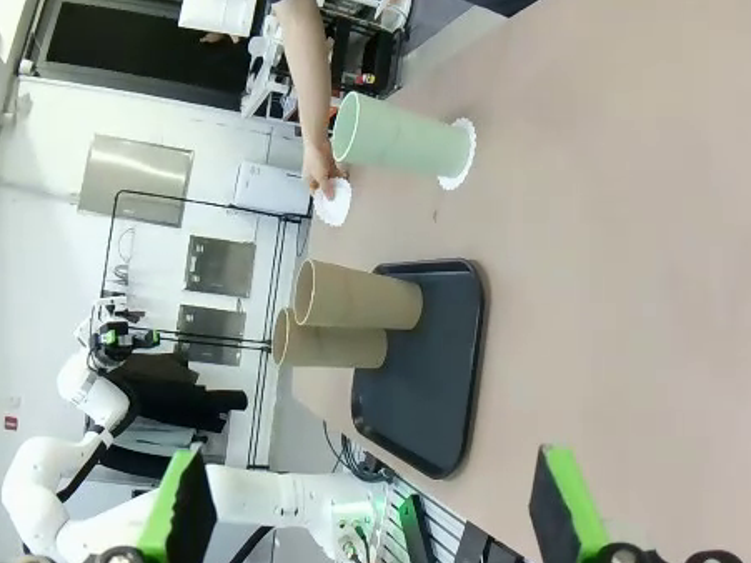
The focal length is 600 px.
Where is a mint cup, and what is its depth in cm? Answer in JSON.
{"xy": [375, 134], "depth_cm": 67.6}
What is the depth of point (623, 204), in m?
0.471
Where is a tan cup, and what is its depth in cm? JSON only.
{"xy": [333, 293], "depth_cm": 74.1}
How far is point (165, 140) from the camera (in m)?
4.450
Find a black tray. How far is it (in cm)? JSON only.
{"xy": [412, 405], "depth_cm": 78.5}
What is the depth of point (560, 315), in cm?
53.6
